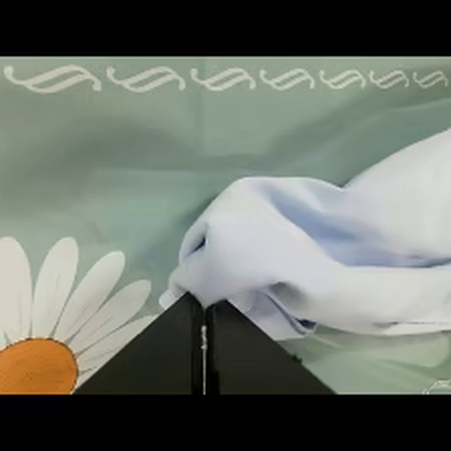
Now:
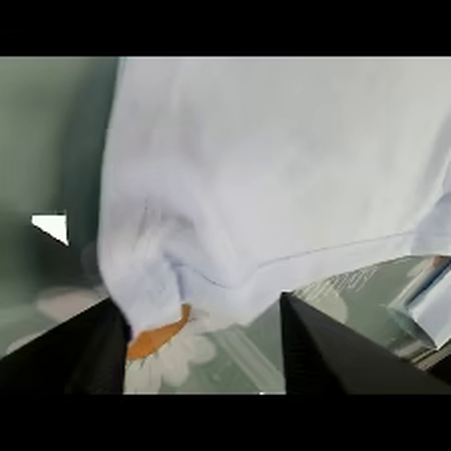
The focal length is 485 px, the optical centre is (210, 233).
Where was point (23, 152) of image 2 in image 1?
out of view
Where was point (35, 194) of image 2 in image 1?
out of view
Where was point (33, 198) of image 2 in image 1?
out of view
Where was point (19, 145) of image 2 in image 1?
out of view
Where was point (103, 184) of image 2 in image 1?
out of view
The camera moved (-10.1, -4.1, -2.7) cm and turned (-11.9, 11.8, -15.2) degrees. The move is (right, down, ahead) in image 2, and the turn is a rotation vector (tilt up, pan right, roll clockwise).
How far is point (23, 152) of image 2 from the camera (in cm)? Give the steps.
Same point in image 1: out of view, so can't triangulate
Estimated depth ~ 12.1 cm
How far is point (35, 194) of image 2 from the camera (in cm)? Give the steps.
Same point in image 1: out of view, so can't triangulate
Estimated depth ~ 13.1 cm
